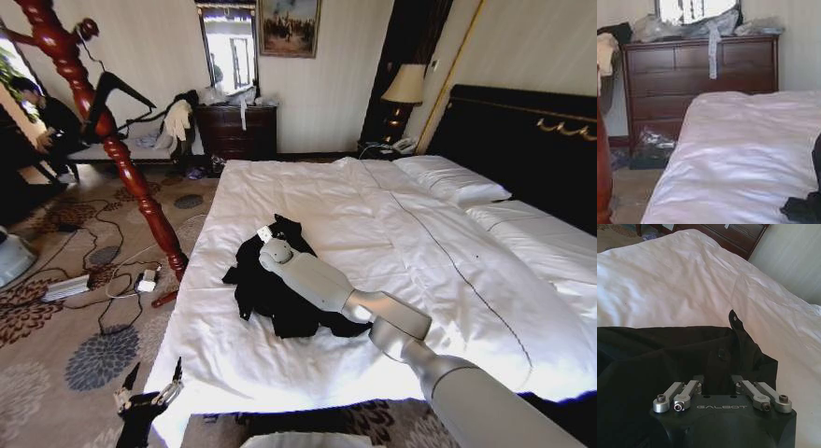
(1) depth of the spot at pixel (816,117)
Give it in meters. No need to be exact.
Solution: 1.3
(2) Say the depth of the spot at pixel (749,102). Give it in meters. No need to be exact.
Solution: 1.7
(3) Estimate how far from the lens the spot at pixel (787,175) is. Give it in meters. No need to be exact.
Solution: 0.8
